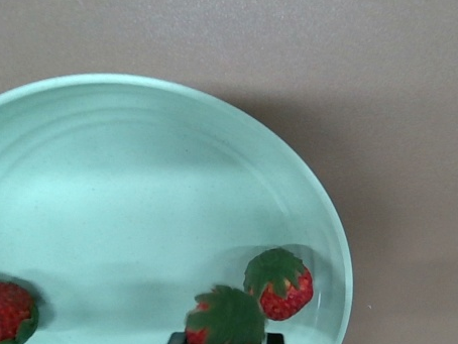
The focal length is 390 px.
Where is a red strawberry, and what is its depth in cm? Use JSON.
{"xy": [226, 324], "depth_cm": 14.3}
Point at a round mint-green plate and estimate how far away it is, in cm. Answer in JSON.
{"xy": [121, 194], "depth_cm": 18.0}
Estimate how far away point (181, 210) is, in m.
0.184
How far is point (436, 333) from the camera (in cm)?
22.0
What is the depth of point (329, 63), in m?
0.167
